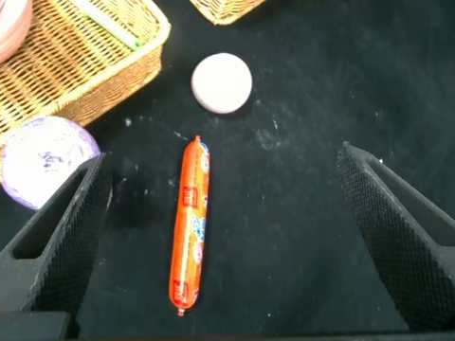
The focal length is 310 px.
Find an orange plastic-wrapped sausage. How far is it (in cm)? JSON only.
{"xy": [189, 240], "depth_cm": 29.1}
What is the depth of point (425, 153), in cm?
42.3
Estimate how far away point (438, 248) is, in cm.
7.7
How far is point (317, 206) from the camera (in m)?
0.36
